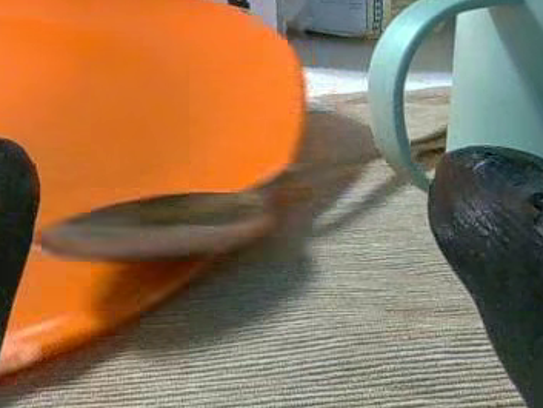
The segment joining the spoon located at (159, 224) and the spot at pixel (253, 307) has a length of 30 millimeters.
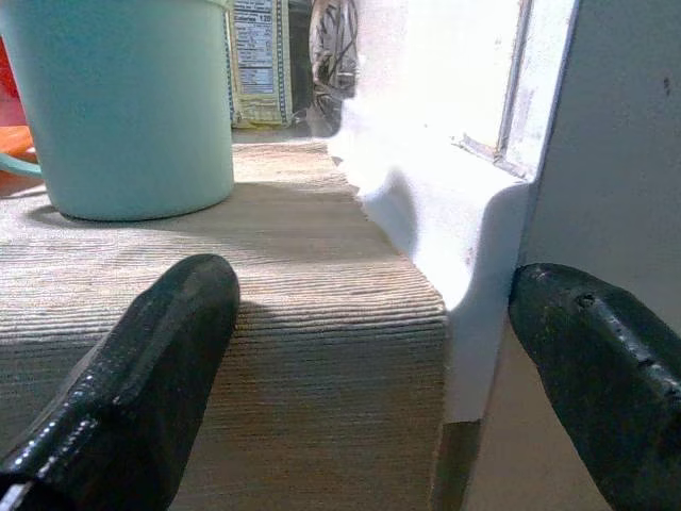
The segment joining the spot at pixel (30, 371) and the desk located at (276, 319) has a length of 54 millimeters.
